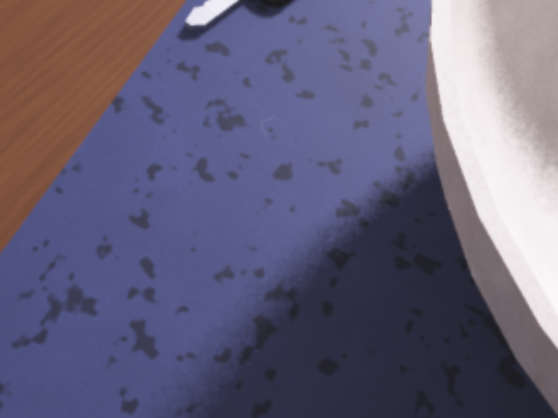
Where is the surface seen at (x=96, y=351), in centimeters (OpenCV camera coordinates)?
(-3.6, 2.8, 15.3)

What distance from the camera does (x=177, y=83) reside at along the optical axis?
7.31 inches

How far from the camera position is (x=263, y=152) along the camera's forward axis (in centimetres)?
18.0

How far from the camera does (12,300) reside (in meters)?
0.155

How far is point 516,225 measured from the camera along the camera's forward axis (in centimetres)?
16.4

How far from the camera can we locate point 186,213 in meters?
0.169

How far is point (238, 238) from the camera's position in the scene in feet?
0.552

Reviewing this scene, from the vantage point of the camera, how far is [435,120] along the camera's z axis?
12.3 cm

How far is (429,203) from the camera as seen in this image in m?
0.179

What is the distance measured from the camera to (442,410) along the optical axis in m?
0.157
